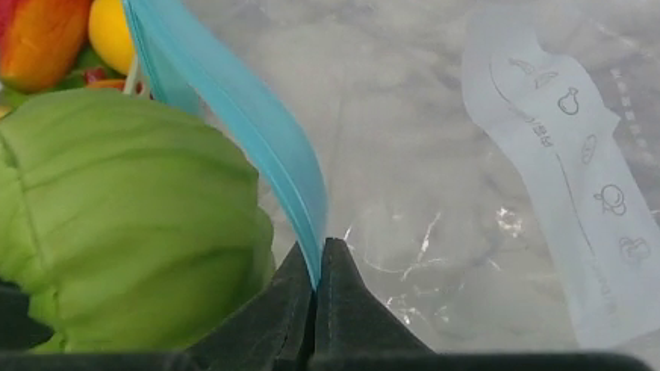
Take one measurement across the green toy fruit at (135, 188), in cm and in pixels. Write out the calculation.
Physical span: about 5.7 cm
Endpoints: (34, 317), (192, 117)
Apparent span = sqrt((192 - 34)^2 + (317 - 117)^2) = 255 px
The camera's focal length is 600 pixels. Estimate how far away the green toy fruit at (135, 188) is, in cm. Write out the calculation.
Depth = focal length * physical span / apparent span = 600 * 5.7 / 255 = 13.4 cm
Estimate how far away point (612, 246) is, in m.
0.33
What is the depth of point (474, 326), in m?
0.35
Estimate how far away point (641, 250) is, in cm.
32.7
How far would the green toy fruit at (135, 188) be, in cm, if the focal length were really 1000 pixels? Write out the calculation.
Depth = focal length * physical span / apparent span = 1000 * 5.7 / 255 = 22.4 cm
